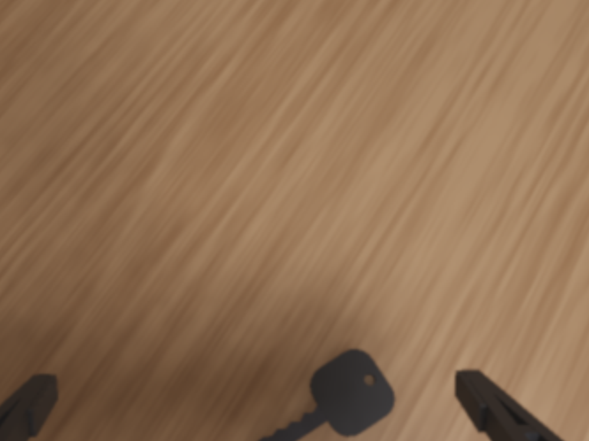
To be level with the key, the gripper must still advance 6.3 cm.
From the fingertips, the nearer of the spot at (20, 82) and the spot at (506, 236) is the spot at (506, 236).
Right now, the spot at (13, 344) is 12.9 cm from the gripper tips.
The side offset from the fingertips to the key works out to 3.1 cm to the right.
